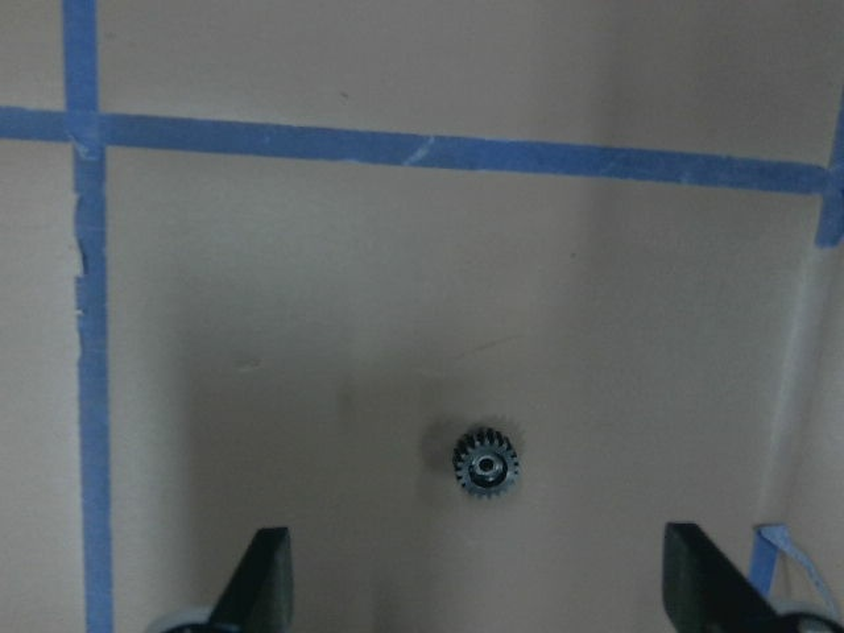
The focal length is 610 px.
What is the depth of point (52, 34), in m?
0.183
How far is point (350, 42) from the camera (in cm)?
18.7
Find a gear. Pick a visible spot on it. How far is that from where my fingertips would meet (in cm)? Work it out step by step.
Where the fingertips would meet: at (472, 538), depth ≈ 16.0 cm
Gear: at (484, 460), depth ≈ 21.0 cm
Ahead = object depth − fingertip depth = 21.0 − 16.0 = 5.0 cm
Right of the fingertips ≈ 0.8 cm
Down from the fingertips ≈ -0.9 cm
Distance = √(ahead² + right² + down²) = √(5.0² + 0.8² + (-0.9)²) = 5.1 cm
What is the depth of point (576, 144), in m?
0.195
